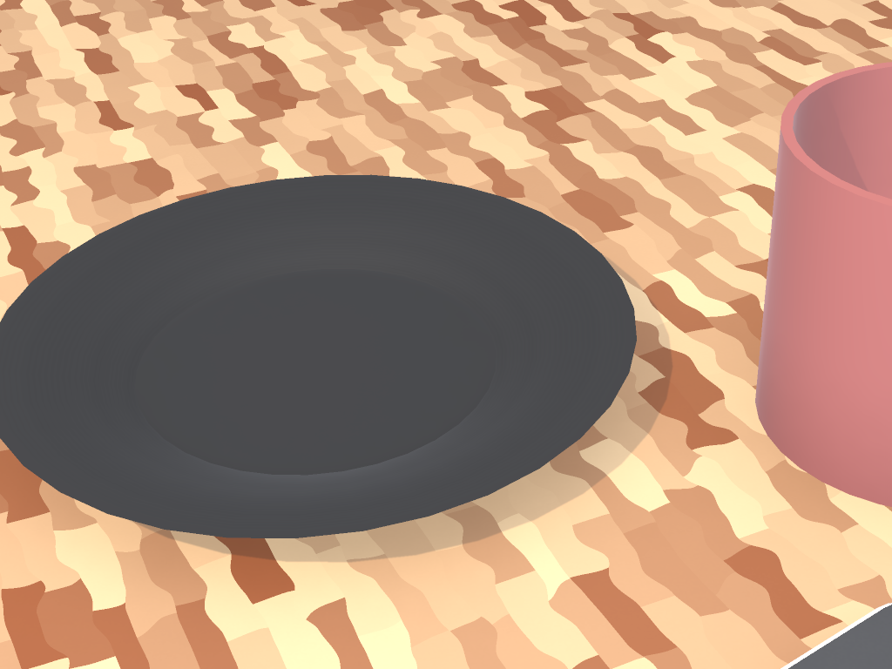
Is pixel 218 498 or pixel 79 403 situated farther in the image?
pixel 79 403

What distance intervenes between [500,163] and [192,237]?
0.407 ft

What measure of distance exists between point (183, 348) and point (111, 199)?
0.113 metres

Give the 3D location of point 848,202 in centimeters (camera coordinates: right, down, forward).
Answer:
(9.3, -3.1, 34.9)

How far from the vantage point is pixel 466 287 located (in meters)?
0.469

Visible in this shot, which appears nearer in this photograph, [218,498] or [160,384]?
[218,498]

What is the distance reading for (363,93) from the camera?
60.7 centimetres

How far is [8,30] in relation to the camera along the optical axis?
679mm

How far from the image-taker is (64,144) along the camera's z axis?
57.8cm

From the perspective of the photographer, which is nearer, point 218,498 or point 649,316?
point 218,498

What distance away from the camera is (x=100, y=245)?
0.478 m

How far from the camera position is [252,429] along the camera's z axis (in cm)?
41.5

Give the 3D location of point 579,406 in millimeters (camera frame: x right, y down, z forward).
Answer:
(35, 19, 398)

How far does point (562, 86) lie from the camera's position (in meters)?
0.605

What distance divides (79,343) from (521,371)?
130mm

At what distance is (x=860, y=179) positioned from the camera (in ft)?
1.383

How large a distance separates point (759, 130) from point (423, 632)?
0.286 metres

